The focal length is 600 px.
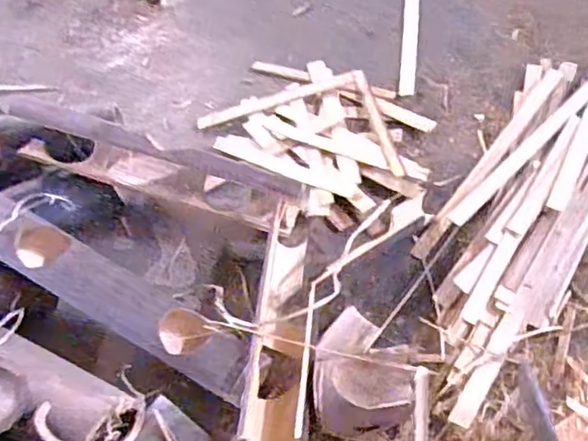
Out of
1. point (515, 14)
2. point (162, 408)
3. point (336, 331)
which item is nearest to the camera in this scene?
point (162, 408)

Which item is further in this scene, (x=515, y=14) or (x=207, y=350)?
(x=515, y=14)

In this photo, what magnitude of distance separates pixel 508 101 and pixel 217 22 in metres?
0.53

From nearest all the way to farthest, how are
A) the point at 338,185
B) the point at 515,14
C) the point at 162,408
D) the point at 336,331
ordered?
the point at 162,408
the point at 336,331
the point at 338,185
the point at 515,14

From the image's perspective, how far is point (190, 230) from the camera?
831 mm

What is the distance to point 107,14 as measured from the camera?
45.40 inches

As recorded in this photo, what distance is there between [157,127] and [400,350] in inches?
20.18

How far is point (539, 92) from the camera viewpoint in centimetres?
81.8

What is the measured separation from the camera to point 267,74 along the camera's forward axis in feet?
3.21

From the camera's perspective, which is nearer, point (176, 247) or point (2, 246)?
point (2, 246)

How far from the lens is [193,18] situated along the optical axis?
3.701 feet

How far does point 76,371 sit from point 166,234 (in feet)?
0.70

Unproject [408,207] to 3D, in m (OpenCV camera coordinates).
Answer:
(0.149, -0.017, 0.771)

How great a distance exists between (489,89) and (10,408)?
705 mm

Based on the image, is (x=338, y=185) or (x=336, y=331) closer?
(x=336, y=331)

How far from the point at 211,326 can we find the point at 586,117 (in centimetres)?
53.8

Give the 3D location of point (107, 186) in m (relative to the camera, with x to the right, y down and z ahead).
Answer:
(-0.225, -0.039, 0.837)

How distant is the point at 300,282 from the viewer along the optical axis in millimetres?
757

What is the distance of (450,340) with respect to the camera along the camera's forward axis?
64.5cm

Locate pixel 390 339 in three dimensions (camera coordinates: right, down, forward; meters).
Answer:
(0.111, 0.138, 0.677)

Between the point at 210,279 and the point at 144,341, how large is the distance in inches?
6.29

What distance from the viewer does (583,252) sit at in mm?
673

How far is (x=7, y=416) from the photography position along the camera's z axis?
645mm
